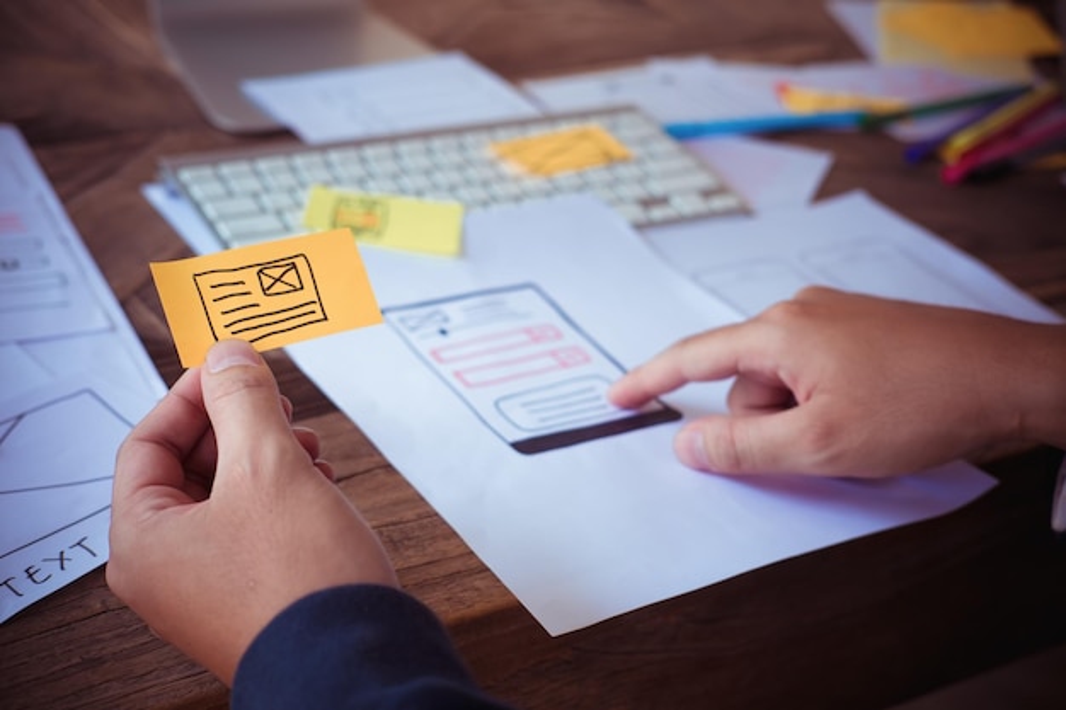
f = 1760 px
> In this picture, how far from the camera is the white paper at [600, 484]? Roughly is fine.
About 0.71 metres
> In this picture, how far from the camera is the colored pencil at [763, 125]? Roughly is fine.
About 1.02 metres
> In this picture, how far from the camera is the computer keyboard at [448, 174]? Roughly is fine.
About 0.89 metres
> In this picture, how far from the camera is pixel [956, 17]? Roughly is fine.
About 1.25 metres
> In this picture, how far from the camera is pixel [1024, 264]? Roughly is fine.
About 0.92 metres
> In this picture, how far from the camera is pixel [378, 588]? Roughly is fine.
About 0.59 metres
